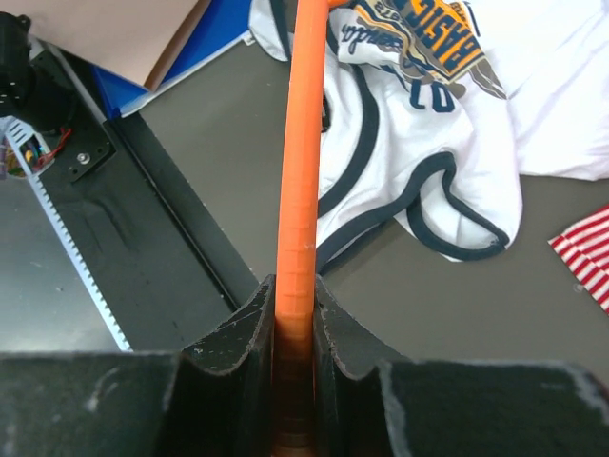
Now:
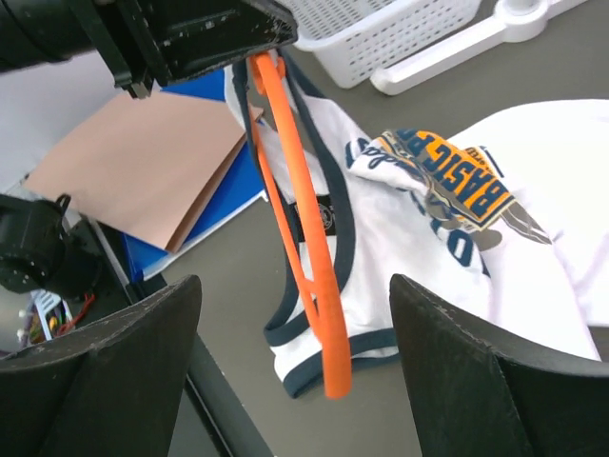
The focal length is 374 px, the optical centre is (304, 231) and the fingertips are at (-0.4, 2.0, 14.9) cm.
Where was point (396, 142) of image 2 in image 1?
[378, 0]
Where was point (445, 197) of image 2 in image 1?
[423, 54]
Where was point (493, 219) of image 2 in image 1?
[461, 73]
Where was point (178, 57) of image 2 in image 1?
out of view
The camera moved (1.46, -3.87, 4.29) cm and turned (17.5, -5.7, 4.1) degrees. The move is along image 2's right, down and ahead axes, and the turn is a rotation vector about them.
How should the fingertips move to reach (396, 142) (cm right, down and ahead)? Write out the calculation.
Same point in image 1: (378, 0)
Lens distortion: too large to triangulate
Depth ≈ 33.3 cm
Right of the camera = (x − centre x) × depth ÷ focal length = (396 − 304) × 33.3 ÷ 374 = 8.2 cm
Down from the camera = (y − centre y) × depth ÷ focal length = (142 − 231) × 33.3 ÷ 374 = -7.9 cm
Offset = (right, down, depth) − fingertips = (8.2, -7.9, 33.3) − (-0.4, 2.0, 14.9) = (8.6, -9.9, 18.4) cm
Is that point where the fingertips would close? no
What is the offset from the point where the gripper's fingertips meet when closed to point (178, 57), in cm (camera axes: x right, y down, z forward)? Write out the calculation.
Same point in image 1: out of view, so can't triangulate
Depth ≈ 21.3 cm
Right of the camera ≈ -7.3 cm
Down from the camera ≈ -10.0 cm
Offset = (right, down, depth) − fingertips = (-7.3, -10.0, 21.3) − (-0.4, 2.0, 14.9) = (-6.9, -12.0, 6.4) cm
Is that point where the fingertips would close? no
